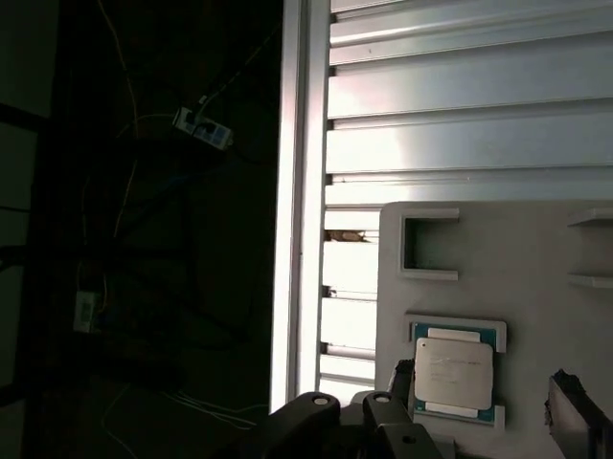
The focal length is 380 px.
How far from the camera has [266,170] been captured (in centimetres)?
111.6

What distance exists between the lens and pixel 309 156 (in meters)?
0.252

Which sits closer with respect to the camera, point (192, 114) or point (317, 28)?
point (317, 28)

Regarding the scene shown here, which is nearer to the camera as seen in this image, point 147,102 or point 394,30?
point 394,30

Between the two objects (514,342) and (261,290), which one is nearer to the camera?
(514,342)

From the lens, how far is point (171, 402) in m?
1.190

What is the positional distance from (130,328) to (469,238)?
50.04 inches

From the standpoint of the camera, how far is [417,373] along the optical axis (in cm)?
21.9

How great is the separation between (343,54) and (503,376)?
0.716ft

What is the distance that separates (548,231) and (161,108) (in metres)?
1.284

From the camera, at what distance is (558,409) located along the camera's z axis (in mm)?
125

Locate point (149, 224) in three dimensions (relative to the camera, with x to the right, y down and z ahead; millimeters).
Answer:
(-508, -42, 1244)

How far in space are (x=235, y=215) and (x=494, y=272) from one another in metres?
0.991

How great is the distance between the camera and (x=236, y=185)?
1.148m

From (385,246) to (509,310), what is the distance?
7.6 centimetres

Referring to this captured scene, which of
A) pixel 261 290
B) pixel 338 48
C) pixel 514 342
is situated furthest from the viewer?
pixel 261 290

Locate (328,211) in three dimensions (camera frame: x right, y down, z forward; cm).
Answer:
(1.5, -1.7, 25.0)

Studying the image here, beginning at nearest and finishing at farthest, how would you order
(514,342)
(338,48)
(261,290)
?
(514,342), (338,48), (261,290)

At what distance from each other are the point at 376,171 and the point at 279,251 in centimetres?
8.2

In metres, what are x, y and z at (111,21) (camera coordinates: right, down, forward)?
(-0.693, -0.775, 1.348)

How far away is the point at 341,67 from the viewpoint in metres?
0.250

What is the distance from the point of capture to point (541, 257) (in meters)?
0.201

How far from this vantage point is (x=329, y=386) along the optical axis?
0.243 m
